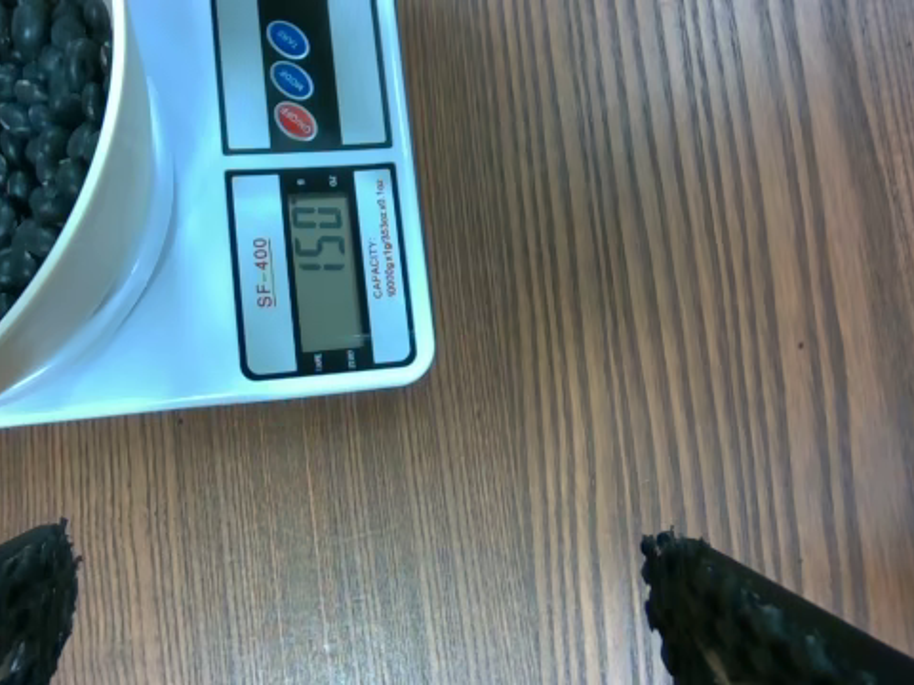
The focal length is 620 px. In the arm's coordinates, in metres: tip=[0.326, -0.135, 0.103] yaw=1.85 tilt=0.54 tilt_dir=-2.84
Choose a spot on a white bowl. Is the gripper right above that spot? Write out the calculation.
White bowl: pixel (63, 297)
Where the gripper would land: (379, 469)
Offset right in the picture ≈ -0.063 m
Offset up in the picture ≈ 0.045 m
Picture right, in the arm's axes = (cos(yaw), sin(yaw)) = (cos(1.85), sin(1.85)) = (-0.276, 0.961)
Picture up, in the arm's axes = (-sin(yaw), cos(yaw)) = (-0.961, -0.276)
Move = offset right * picture right + offset up * picture up = -0.063 * (-0.276, 0.961) + 0.045 * (-0.961, -0.276) = (-0.026, -0.073) m
New position = tip + move = (0.326, -0.135) + (-0.026, -0.073) = (0.300, -0.208) m
Distance to move = sqrt((-0.026)^2 + (-0.073)^2) = 0.077 m
Lined up (within 0.02 m)? 0.077 >= 0.02, so no
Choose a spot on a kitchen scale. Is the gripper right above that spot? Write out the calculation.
Kitchen scale: pixel (267, 307)
Where the gripper would land: (379, 469)
Offset right in the picture ≈ -0.036 m
Offset up in the picture ≈ 0.054 m
Picture right, in the arm's axes = (cos(yaw), sin(yaw)) = (cos(1.85), sin(1.85)) = (-0.276, 0.961)
Picture up, in the arm's axes = (-sin(yaw), cos(yaw)) = (-0.961, -0.276)
Move = offset right * picture right + offset up * picture up = -0.036 * (-0.276, 0.961) + 0.054 * (-0.961, -0.276) = (-0.042, -0.049) m
New position = tip + move = (0.326, -0.135) + (-0.042, -0.049) = (0.284, -0.184) m
Distance to move = sqrt((-0.042)^2 + (-0.049)^2) = 0.065 m
Lined up (within 0.02 m)? 0.065 >= 0.02, so no
